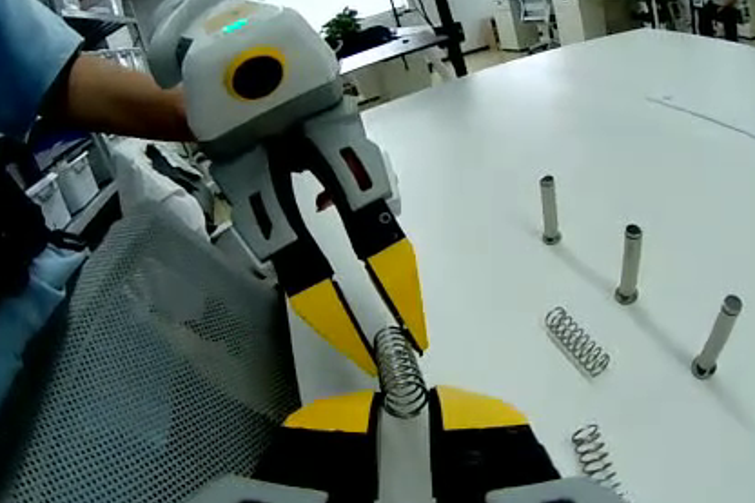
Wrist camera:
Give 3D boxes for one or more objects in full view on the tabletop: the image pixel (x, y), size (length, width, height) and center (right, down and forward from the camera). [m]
1. metal pin: [627, 291], [0.013, 0.007, 0.057], [0.159, 0.015, 0.206] m

